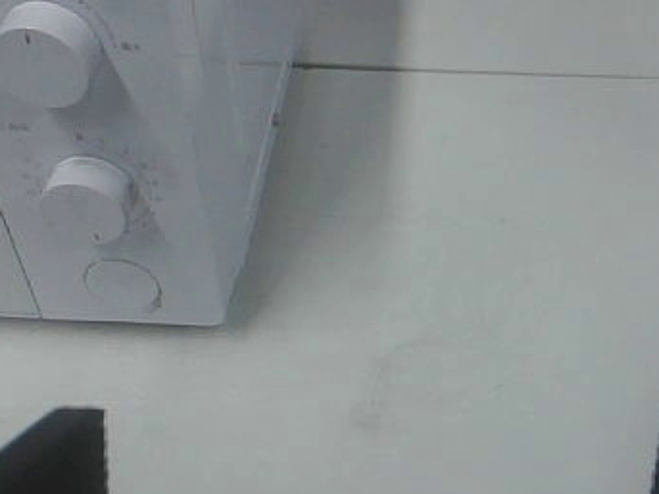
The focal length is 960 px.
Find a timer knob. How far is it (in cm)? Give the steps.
Pixel: (87, 198)
Edge pixels: (45, 187), (127, 215)
Size in pixels = √((127 − 45)² + (215 − 187)²) = 87 px
True size ≈ 3.5 cm
Distance from the camera = focal length × true size ÷ size in pixels = 960 × 3.5 ÷ 87 = 38.6 cm
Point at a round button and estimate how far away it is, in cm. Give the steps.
Pixel: (45, 49)
Edge pixels: (23, 101), (66, 9)
Size in pixels = √((66 − 23)² + (101 − 9)²) = 102 px
True size ≈ 4.0 cm
Distance from the camera = focal length × true size ÷ size in pixels = 960 × 4.0 ÷ 102 = 37.6 cm
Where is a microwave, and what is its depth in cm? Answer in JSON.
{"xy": [31, 0], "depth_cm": 35.4}
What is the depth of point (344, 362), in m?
0.496
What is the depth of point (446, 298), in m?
0.527
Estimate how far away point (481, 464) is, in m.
0.454
